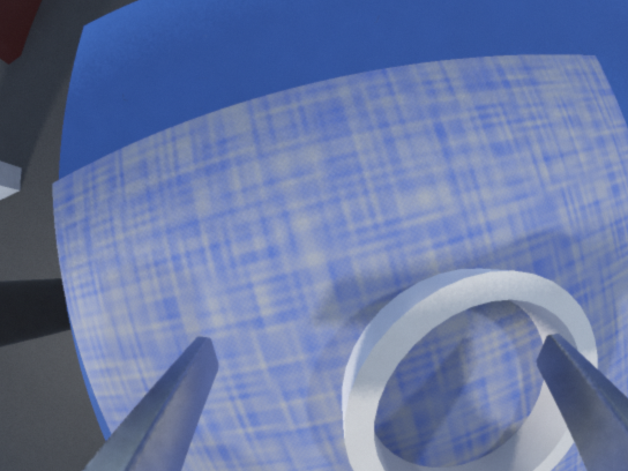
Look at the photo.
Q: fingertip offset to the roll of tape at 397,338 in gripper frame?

0.3 centimeters right, 0.5 centimeters up, 0.4 centimeters forward

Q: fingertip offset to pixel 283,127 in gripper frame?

3.5 centimeters left, 5.8 centimeters up, 5.4 centimeters forward

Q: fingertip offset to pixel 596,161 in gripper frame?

10.5 centimeters right, 5.0 centimeters up, 5.9 centimeters forward

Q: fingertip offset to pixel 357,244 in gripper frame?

0.8 centimeters left, 1.9 centimeters up, 3.7 centimeters forward

